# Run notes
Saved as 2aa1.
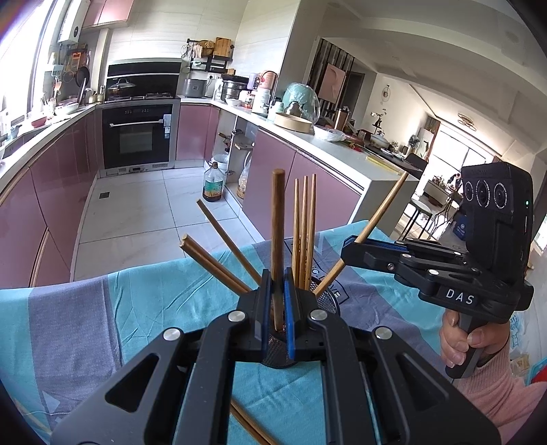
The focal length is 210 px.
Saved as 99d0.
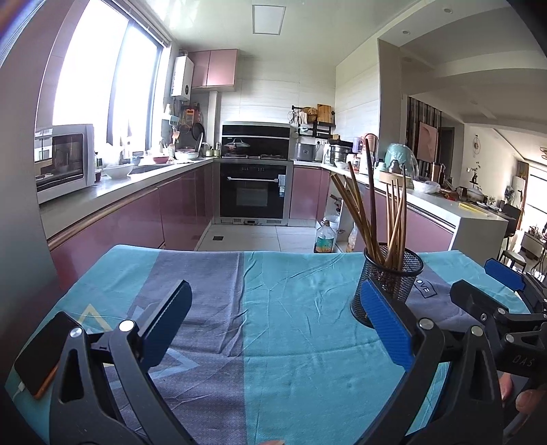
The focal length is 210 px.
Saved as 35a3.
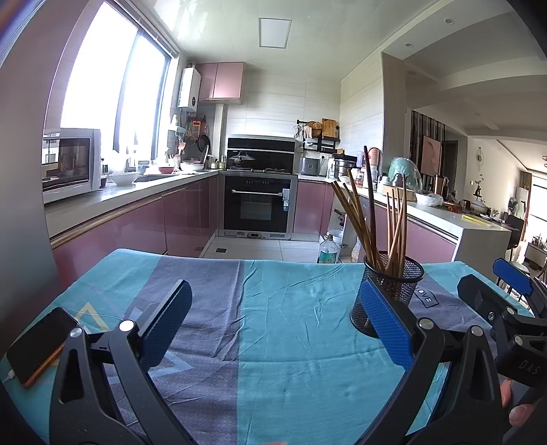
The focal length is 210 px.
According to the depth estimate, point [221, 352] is 0.20 m from the camera.
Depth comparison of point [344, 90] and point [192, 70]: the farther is point [344, 90].
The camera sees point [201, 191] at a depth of 1.73 m.
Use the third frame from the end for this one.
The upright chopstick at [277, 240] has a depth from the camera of 0.12 m.
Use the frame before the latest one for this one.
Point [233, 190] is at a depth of 2.37 m.
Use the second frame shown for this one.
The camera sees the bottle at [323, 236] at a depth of 1.84 m.
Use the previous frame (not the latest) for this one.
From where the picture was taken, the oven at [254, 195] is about 2.42 m away.
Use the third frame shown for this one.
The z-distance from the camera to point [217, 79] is 2.21 m.
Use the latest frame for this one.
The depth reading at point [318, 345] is 0.23 m.
